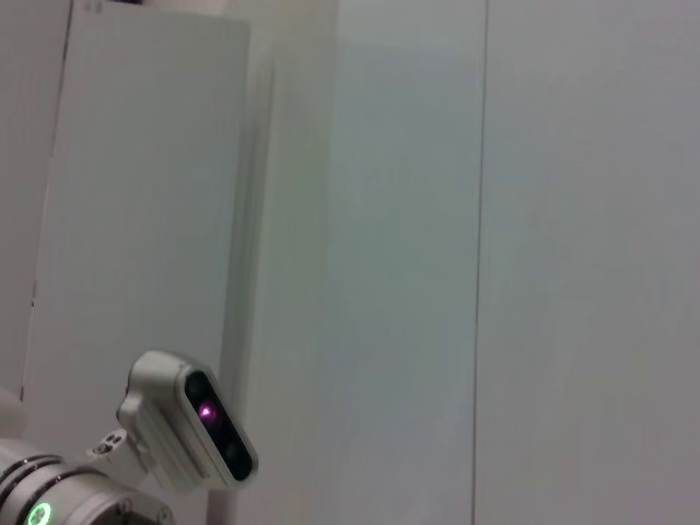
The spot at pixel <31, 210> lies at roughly 135 cm from the camera.
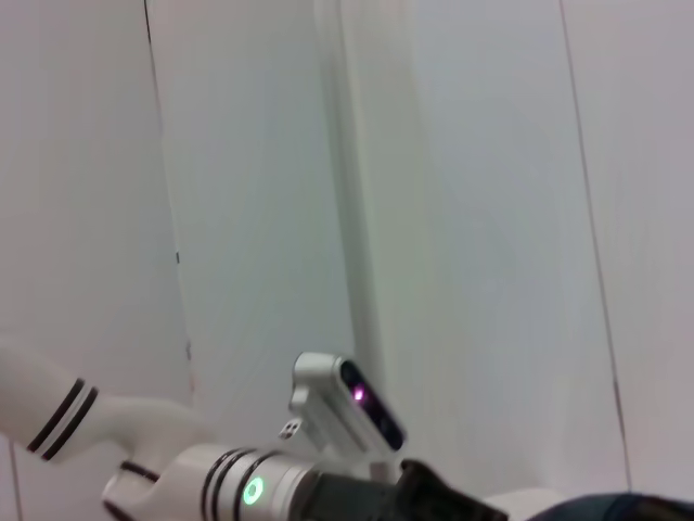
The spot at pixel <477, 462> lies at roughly 101 cm from the camera.
